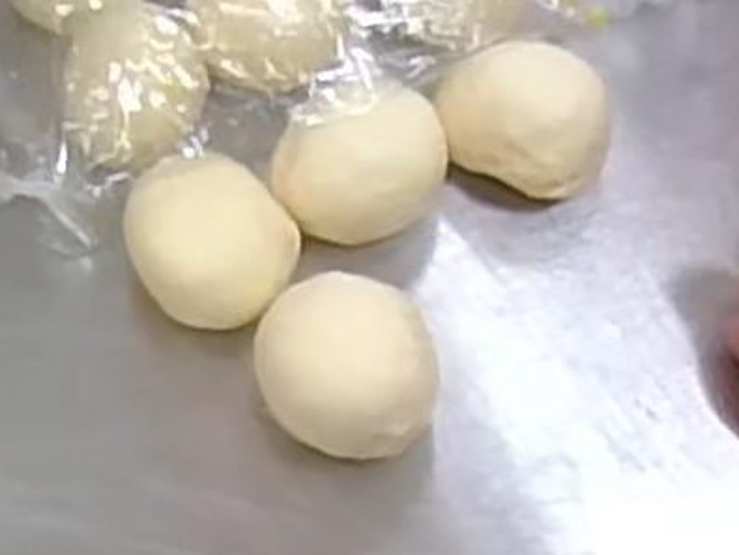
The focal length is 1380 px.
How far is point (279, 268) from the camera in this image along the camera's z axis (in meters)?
0.45

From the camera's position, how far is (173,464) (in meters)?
0.44

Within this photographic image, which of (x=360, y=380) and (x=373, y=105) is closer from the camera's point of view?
(x=360, y=380)

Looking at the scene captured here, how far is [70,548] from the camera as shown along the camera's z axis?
42.6 centimetres

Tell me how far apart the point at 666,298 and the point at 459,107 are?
98 millimetres

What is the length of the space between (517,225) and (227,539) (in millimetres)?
153

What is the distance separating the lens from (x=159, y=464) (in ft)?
1.45

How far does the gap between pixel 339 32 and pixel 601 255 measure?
121mm

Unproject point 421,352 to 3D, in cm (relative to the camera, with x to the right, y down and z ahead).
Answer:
(1.6, 2.3, 42.5)

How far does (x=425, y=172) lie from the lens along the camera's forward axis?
475mm

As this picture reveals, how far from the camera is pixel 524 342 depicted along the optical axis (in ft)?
1.53

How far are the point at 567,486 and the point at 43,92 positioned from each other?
0.22 m

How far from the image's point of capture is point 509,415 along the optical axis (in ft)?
1.47

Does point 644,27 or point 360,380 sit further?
point 644,27

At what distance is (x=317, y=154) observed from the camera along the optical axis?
460 mm

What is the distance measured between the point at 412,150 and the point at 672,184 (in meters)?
0.11

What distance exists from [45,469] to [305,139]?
13.9cm

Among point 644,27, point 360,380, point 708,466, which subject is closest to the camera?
point 360,380

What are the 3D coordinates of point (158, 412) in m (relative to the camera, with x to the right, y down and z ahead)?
(-0.070, 0.045, 0.452)

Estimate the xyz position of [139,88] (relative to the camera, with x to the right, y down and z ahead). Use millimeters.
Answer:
(-77, -63, 453)

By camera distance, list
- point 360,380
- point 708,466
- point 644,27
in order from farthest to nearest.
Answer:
point 644,27, point 708,466, point 360,380

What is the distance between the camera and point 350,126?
462 millimetres
